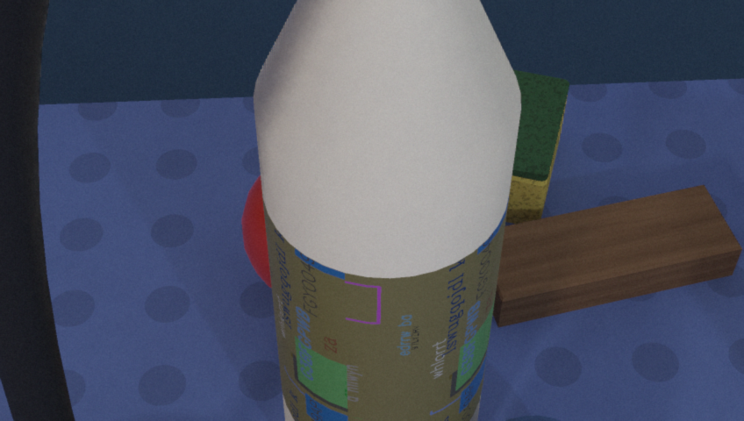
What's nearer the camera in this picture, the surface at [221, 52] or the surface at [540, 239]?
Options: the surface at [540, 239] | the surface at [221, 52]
the surface at [540, 239]
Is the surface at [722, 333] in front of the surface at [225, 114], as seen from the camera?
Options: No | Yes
Yes
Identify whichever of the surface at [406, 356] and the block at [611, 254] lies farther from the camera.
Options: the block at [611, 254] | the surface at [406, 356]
the block at [611, 254]
